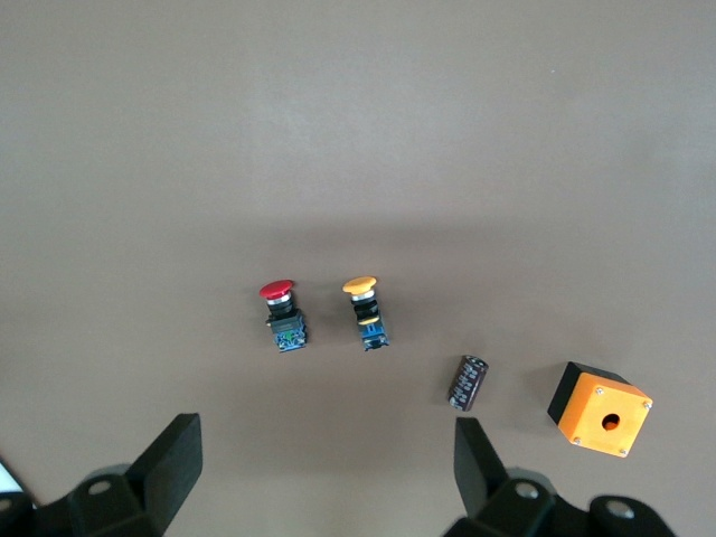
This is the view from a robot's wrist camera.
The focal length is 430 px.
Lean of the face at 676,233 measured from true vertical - 90 deg
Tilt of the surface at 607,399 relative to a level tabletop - 2 deg
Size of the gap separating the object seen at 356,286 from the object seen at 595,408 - 26.0 cm
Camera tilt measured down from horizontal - 77 deg
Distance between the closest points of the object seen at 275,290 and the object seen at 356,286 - 5.8 cm
